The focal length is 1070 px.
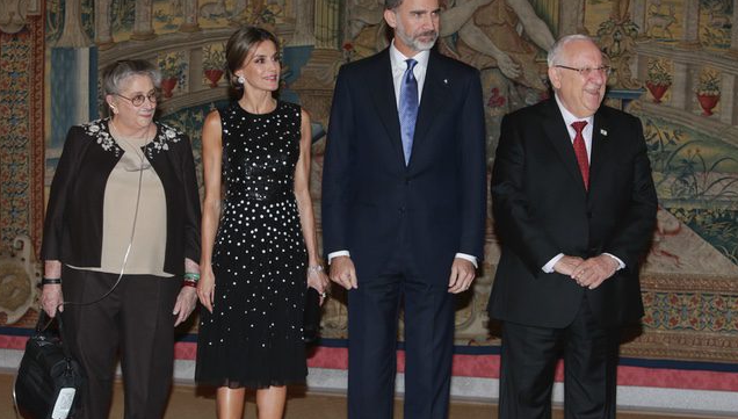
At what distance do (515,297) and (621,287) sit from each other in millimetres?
389

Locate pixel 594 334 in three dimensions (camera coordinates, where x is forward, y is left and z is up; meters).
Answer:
(3.90, -0.82, -0.46)

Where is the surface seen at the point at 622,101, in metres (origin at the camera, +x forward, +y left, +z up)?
(5.91, -1.40, 0.60)

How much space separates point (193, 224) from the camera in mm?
4175

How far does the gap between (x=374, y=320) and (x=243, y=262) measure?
1.93 feet

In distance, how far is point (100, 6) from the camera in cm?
645

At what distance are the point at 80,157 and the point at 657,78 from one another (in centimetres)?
329

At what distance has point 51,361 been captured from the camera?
3898mm

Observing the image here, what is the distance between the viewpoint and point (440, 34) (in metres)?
6.04

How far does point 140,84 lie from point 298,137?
64 centimetres

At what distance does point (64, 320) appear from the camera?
4.04 metres

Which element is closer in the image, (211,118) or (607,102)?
(211,118)

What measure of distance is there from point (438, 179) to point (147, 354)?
50.5 inches

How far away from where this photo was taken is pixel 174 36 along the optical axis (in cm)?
637

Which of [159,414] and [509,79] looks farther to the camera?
[509,79]

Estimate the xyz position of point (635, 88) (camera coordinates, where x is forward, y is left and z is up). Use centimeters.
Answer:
(589, -147, 66)

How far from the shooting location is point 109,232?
400cm

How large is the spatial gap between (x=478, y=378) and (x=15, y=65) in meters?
3.38

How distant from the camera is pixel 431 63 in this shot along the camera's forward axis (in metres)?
3.95

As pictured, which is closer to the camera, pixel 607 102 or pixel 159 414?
pixel 159 414

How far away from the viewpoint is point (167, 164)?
4096 mm
